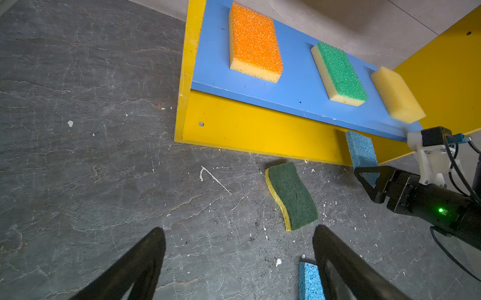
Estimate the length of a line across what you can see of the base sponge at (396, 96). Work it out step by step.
True size ≈ 12.2 cm
Endpoints: (379, 69), (412, 122)
Size in the image = √((412 − 379)² + (122 − 69)²) = 62 px
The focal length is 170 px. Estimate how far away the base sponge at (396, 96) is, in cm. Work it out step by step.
Distance from the camera = focal length × true size ÷ size in the image = 170 × 12.2 ÷ 62 = 33.5 cm
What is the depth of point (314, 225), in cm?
33.1
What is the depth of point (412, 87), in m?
0.388
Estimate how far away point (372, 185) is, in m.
0.325
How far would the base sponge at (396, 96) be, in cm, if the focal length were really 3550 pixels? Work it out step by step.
Distance from the camera = focal length × true size ÷ size in the image = 3550 × 12.2 ÷ 62 = 698.5 cm
